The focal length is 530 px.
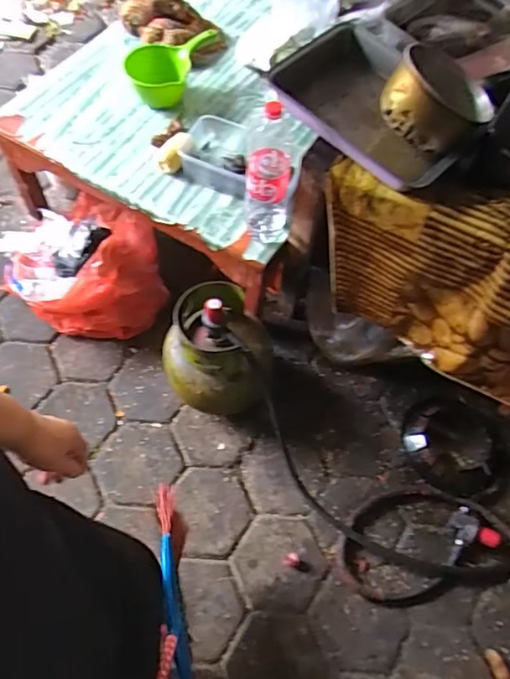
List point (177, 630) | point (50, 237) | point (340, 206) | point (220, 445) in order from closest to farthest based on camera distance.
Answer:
point (177, 630) → point (340, 206) → point (220, 445) → point (50, 237)

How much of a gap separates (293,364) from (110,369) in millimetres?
475

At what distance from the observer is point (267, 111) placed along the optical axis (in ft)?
2.857

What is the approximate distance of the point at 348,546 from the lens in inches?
46.00

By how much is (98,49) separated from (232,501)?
49.38 inches

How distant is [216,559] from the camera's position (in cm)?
115.7

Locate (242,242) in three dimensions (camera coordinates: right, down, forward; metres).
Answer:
(-0.026, -0.211, 1.148)

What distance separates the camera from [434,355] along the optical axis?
1106 millimetres

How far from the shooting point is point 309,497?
121.6 cm

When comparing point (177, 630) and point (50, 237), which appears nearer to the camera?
point (177, 630)

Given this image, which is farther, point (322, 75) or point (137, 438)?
point (137, 438)

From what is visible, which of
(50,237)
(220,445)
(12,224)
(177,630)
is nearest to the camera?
(177,630)

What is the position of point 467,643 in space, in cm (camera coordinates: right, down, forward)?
(43.9, 62.8, 108.8)

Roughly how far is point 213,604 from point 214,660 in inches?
4.01

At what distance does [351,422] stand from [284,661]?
54.1 centimetres

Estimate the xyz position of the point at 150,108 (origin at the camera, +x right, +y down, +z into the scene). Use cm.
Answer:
(-25.9, -57.3, 130.7)

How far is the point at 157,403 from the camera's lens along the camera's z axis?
1.325 metres

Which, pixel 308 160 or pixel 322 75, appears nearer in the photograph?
pixel 308 160

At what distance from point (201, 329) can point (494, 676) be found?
92.8 cm

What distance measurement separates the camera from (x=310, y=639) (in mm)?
1085

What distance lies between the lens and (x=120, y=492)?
120.6 cm

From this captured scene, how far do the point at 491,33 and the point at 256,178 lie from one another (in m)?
0.578

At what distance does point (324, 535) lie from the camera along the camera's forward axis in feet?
3.862
